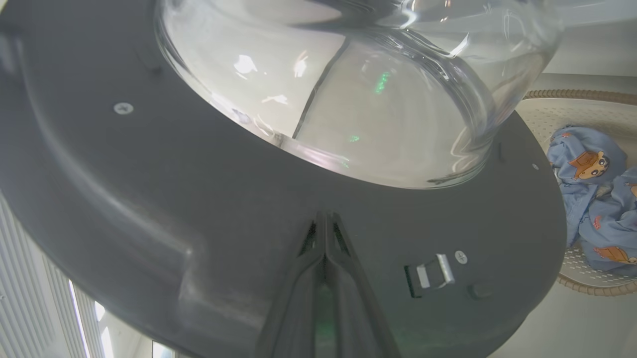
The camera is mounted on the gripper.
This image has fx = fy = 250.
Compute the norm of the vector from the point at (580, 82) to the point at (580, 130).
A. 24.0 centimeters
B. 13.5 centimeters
B. 13.5 centimeters
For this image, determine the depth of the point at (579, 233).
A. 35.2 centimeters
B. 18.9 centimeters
A. 35.2 centimeters
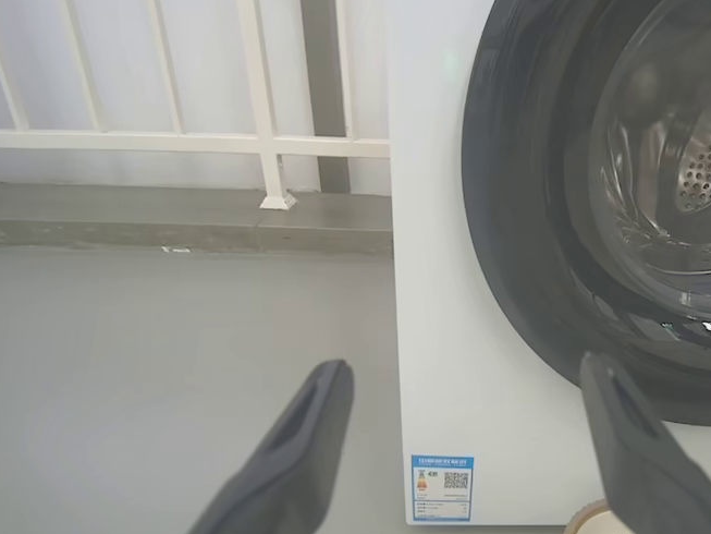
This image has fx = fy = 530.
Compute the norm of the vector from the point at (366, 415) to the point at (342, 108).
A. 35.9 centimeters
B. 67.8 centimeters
B. 67.8 centimeters
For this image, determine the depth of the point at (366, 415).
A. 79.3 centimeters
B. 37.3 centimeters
A. 79.3 centimeters
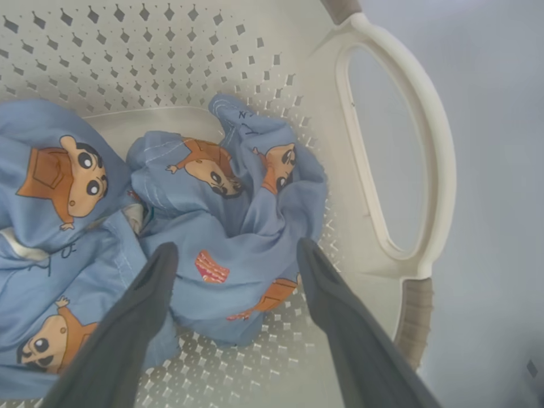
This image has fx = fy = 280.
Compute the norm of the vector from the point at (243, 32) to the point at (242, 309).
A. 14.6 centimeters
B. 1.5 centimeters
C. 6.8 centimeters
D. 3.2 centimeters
A. 14.6 centimeters
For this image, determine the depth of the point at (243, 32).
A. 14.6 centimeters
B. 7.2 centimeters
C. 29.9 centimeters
A. 14.6 centimeters
